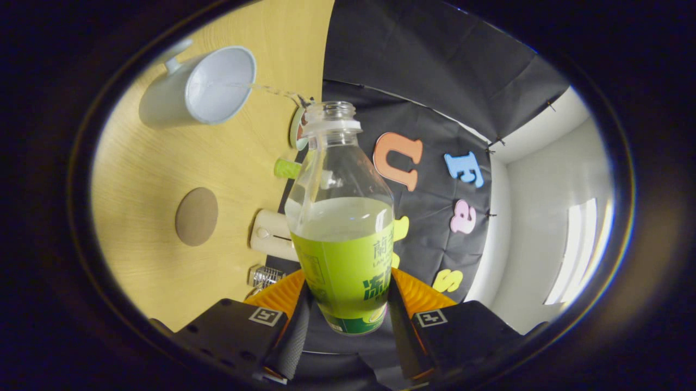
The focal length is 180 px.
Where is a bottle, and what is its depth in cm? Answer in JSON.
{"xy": [339, 207], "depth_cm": 8.4}
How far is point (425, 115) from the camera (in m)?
0.924
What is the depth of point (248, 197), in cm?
37.2
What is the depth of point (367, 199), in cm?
8.7
